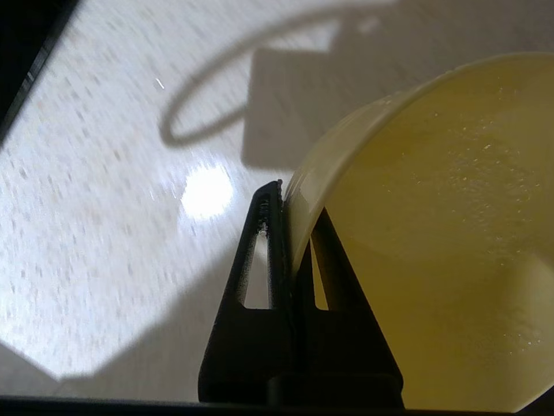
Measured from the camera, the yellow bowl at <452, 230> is 16.1 centimeters away.
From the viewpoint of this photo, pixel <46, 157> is 19.6 centimeters away.
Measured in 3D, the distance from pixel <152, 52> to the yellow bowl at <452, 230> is 15.9 centimeters.
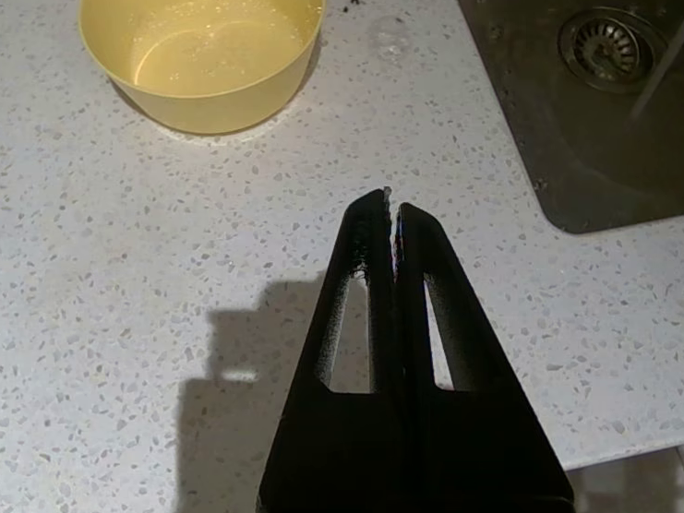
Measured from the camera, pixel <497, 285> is 28.1 centimeters away.
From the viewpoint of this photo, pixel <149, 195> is 29.4 centimeters away.
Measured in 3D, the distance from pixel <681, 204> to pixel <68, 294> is 52.5 centimeters.
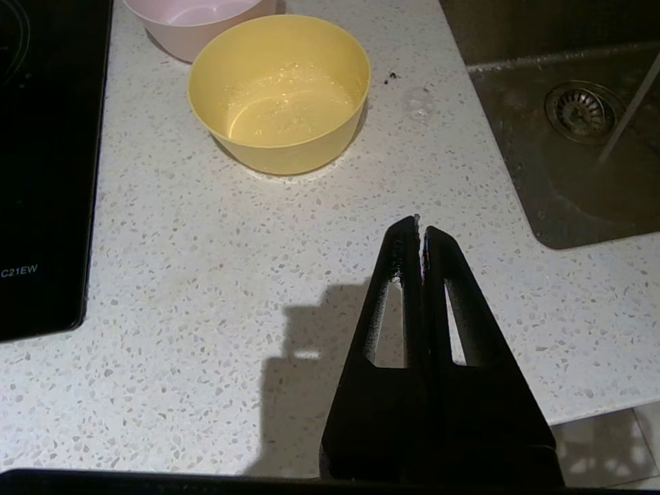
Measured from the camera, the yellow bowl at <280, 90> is 34.4 centimeters away.
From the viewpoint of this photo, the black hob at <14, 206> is 31.7 centimeters away.
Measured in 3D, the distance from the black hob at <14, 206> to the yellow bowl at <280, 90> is 19.7 centimeters.
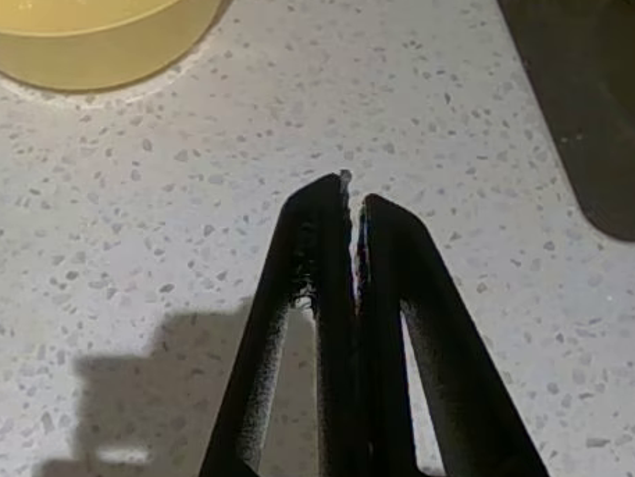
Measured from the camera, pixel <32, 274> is 27.7 centimeters away.
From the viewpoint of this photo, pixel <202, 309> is 27.7 centimeters away.
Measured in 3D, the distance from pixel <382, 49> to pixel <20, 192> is 13.7 centimeters.
